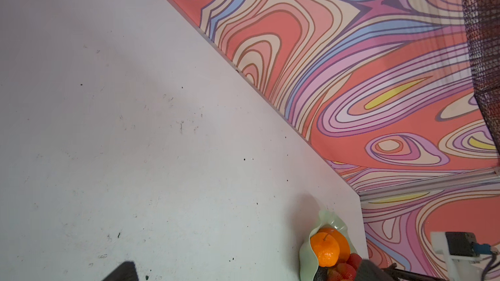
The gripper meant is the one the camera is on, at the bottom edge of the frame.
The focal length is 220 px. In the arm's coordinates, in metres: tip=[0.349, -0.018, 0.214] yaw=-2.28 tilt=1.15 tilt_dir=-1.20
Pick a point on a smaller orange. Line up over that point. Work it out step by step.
Smaller orange: at (326, 248)
Spot straight below the gripper: (90, 274)
Gap right in the image ≈ 0.370 m
Gap up in the image ≈ 0.037 m
Image right, in the arm's axes = (cos(yaw), sin(yaw)) = (cos(-2.28), sin(-2.28)) = (-0.651, -0.759)
Image up, in the arm's axes = (-sin(yaw), cos(yaw)) = (0.759, -0.651)
Move = gap right × image right + gap up × image up = 0.370 × (-0.651, -0.759) + 0.037 × (0.759, -0.651) = (-0.213, -0.305) m
Target = tip + move = (0.349, -0.018) + (-0.213, -0.305) = (0.136, -0.323) m
Distance to move = √((-0.213)² + (-0.305)²) = 0.372 m
Already lined up (within 0.02 m)? 0.372 ≥ 0.02, so no
